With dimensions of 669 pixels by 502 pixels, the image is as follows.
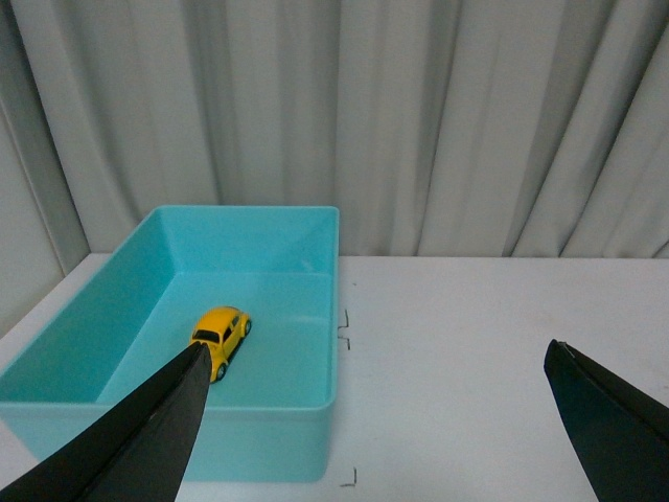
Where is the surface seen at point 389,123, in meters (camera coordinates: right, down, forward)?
(0.064, -0.153, 0.480)

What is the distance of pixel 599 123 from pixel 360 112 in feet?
0.909

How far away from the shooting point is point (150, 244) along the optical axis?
50.4 centimetres

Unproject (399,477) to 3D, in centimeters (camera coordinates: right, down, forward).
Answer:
(5.4, 18.1, 34.1)

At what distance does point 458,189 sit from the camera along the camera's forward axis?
519mm

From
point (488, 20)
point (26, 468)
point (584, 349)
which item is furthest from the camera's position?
point (584, 349)

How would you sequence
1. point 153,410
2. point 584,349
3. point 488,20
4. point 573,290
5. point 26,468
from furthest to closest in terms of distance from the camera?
1. point 573,290
2. point 584,349
3. point 488,20
4. point 26,468
5. point 153,410

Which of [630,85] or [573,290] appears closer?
[630,85]

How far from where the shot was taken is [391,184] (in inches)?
20.72

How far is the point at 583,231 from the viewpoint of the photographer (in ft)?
1.854

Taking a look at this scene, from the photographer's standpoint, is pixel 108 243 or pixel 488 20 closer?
pixel 488 20

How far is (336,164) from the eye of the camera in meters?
0.508

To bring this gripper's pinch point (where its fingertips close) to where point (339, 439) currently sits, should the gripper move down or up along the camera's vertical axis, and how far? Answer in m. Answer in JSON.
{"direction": "down", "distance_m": 0.141}

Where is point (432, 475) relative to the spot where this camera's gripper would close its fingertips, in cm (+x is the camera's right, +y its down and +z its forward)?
(7.2, 15.9, 24.1)

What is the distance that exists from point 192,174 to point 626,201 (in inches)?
21.88

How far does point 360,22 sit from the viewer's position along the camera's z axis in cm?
41.6

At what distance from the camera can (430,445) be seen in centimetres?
36.7

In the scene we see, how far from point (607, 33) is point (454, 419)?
431 millimetres

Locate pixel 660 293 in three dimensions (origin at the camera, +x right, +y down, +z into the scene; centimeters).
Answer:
(44.8, 5.0, 56.8)

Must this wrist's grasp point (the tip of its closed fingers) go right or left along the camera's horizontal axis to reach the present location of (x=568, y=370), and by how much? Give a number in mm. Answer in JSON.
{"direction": "right", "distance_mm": 43}

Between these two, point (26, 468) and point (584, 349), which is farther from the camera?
point (584, 349)

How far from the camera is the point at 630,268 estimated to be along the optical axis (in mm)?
619

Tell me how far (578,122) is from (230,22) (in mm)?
406

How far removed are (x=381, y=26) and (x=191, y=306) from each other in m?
0.384

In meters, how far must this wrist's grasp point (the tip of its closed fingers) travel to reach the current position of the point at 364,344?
0.376

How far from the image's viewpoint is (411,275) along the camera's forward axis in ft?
1.944

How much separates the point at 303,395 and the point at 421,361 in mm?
135
